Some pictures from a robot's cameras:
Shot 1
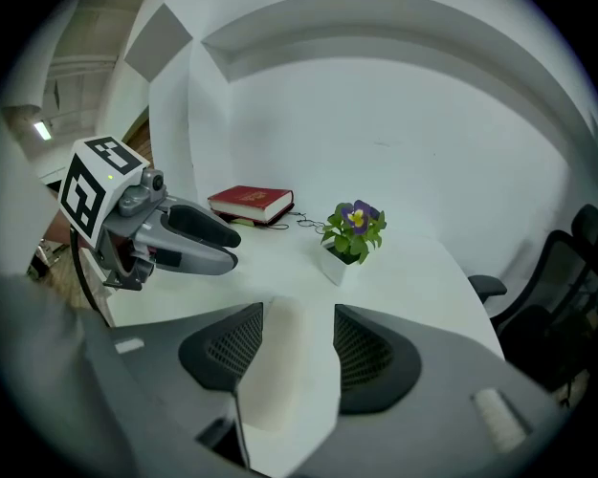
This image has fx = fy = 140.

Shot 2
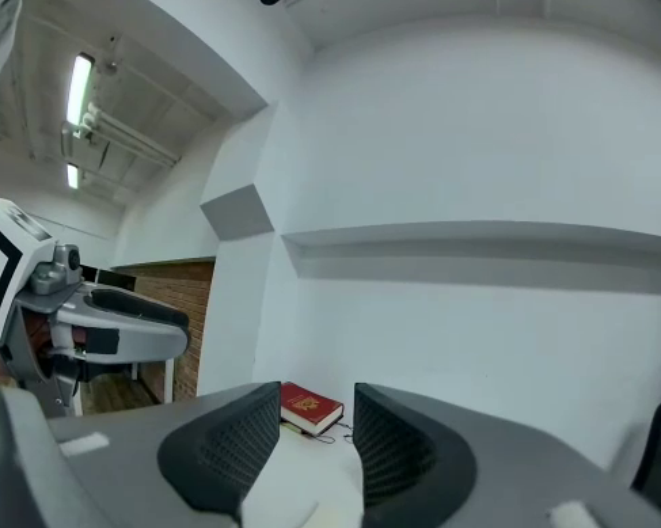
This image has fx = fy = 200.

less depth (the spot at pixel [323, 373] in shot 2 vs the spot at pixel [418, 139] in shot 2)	The spot at pixel [418, 139] in shot 2.
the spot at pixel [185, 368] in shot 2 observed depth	1.16 meters.
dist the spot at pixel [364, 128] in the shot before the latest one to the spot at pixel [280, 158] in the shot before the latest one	0.28 meters.
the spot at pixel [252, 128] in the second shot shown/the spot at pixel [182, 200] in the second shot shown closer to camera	The spot at pixel [252, 128] in the second shot shown.
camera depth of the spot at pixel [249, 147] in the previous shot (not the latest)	0.47 meters.
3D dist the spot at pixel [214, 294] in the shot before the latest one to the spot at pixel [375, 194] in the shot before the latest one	0.50 meters.
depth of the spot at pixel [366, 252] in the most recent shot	0.75 meters.
